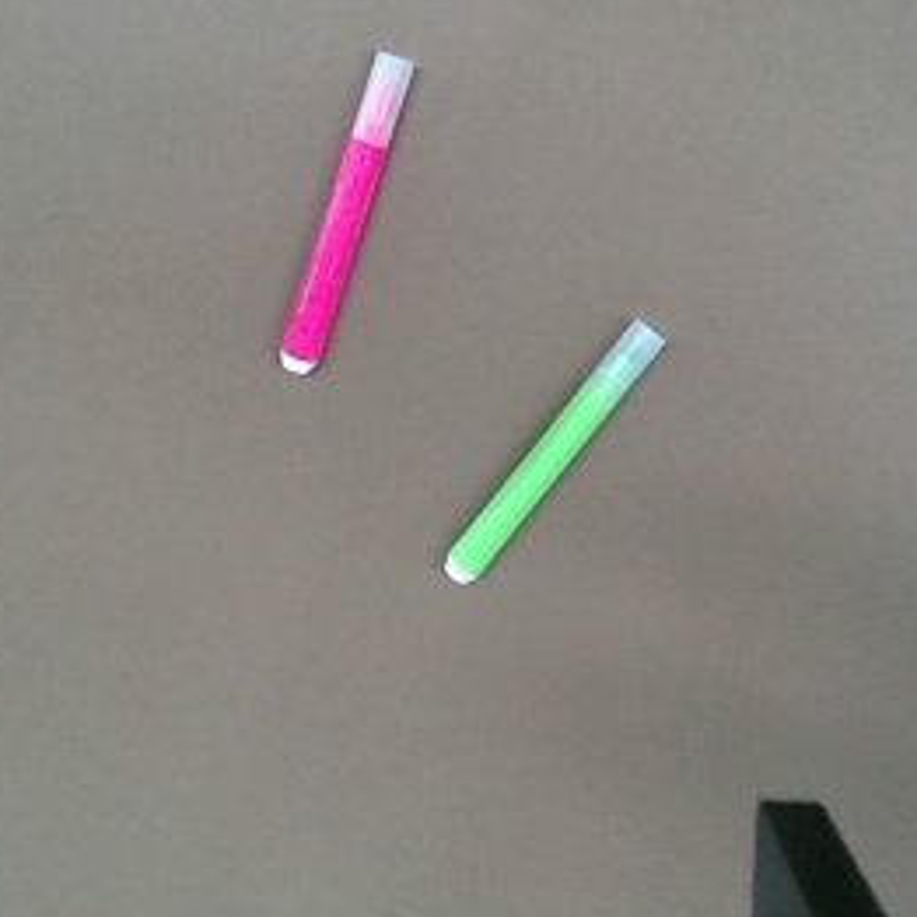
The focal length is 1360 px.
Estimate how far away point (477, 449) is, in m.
0.56
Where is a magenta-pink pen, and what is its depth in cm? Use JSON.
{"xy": [341, 215], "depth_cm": 54.2}
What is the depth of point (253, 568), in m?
0.58
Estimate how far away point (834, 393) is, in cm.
55.4
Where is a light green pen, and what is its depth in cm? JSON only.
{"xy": [554, 449], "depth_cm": 55.3}
